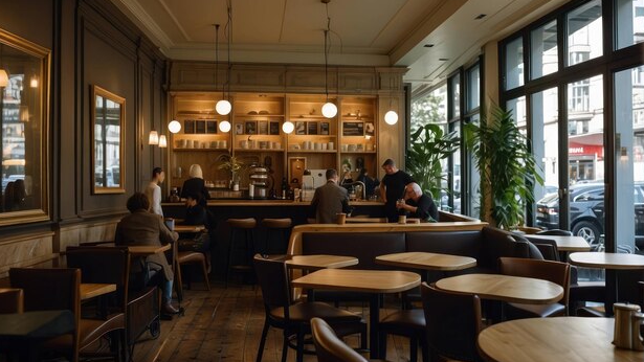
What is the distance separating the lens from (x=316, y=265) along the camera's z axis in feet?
12.1

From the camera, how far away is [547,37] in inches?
282

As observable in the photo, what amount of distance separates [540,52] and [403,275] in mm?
5250

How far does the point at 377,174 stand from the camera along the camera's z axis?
9.89 meters

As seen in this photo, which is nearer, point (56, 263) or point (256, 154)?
point (56, 263)

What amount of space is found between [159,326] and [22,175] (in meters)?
1.82

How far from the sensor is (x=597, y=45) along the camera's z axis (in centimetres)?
598

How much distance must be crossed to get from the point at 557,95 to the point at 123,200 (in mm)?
5808

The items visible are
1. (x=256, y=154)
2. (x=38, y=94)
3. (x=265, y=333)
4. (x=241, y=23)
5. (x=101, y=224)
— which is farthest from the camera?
(x=256, y=154)

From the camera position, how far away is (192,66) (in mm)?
9365

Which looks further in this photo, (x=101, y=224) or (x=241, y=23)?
(x=241, y=23)

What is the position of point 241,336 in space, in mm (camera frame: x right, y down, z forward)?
(-743, 1432, 4839)

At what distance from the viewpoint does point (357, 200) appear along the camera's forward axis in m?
8.72

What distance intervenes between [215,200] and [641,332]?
7338 millimetres

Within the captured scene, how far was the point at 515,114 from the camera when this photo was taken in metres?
8.07

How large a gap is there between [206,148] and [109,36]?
3444 millimetres

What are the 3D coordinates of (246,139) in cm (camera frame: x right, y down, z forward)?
(-142, -78, 987)

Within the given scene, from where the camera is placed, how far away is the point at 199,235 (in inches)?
272

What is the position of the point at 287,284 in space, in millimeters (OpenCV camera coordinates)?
(-223, 666, 3394)

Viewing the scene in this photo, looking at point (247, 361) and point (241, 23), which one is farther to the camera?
point (241, 23)

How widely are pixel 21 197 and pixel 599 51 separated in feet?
19.8

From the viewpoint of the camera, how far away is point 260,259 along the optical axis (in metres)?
3.54

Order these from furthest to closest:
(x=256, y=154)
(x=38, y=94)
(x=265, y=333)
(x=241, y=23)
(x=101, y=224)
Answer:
(x=256, y=154), (x=241, y=23), (x=101, y=224), (x=38, y=94), (x=265, y=333)
